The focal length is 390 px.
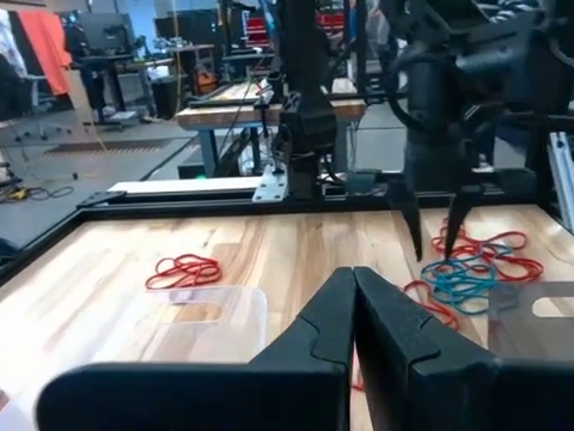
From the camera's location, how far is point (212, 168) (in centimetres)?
169.0

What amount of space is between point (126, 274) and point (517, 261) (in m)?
0.472

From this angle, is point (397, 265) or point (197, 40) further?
point (197, 40)

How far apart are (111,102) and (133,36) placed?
857mm

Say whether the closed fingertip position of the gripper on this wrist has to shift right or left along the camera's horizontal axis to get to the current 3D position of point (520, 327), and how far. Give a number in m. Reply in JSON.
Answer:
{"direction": "right", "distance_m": 0.165}

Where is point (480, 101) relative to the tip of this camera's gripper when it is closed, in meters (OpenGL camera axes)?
(0.147, 0.119, -0.212)

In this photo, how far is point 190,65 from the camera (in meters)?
4.544

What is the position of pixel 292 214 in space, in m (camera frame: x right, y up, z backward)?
(0.010, 0.001, -0.610)

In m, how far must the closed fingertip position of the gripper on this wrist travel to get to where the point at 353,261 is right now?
0.371

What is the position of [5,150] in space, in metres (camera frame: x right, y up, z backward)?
(-2.933, 0.681, -4.293)

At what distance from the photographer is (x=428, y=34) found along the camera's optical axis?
13.05 inches

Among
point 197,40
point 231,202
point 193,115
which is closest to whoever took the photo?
point 231,202

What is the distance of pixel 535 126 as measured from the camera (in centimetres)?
51.4

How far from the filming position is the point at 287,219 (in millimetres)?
598

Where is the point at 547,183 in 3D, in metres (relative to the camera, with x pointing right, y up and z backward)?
(0.385, 0.047, -0.539)

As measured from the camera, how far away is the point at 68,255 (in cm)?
55.8

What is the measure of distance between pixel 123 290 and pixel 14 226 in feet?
9.643

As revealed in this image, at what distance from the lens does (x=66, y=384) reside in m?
0.037

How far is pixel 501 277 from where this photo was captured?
1.341 feet

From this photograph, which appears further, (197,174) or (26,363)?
(197,174)

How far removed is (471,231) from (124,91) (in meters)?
5.209

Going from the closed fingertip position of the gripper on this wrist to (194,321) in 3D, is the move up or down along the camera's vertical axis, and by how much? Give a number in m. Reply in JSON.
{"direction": "down", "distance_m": 0.088}

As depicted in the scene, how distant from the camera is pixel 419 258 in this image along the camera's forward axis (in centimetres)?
40.2

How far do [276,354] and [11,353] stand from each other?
42.9 cm

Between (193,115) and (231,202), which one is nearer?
(231,202)

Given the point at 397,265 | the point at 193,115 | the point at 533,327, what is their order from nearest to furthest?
the point at 533,327 < the point at 397,265 < the point at 193,115

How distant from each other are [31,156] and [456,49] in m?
4.958
